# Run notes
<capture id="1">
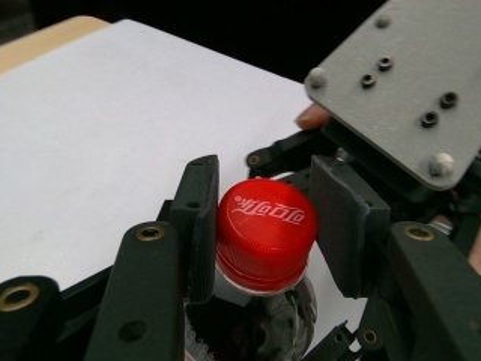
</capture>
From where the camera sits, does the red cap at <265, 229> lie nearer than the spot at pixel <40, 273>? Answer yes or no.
yes
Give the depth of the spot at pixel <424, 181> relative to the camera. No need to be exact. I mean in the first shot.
0.09 m
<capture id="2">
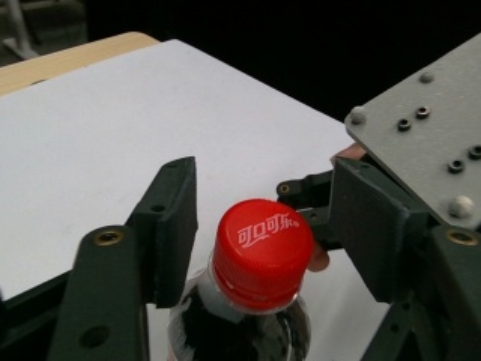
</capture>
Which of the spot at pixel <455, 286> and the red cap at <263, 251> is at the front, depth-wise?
the spot at pixel <455, 286>
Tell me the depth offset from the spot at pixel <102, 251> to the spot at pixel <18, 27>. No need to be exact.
1.34 m
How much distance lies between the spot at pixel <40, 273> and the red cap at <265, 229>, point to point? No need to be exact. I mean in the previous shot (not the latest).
0.24 m
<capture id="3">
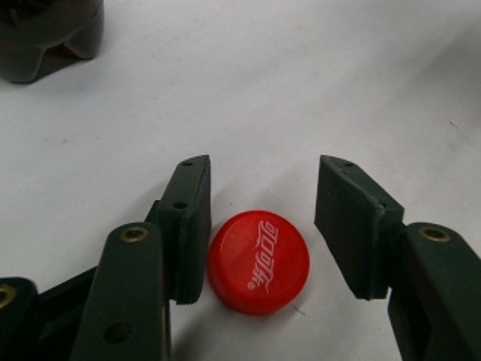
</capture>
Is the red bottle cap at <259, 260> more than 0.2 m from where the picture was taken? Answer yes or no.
no
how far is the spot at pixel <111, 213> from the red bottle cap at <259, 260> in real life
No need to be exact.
0.05 m
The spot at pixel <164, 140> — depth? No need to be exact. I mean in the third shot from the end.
0.38 m
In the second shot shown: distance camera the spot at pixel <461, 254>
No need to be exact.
0.06 m
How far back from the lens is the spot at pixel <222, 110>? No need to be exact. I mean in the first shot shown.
0.44 m
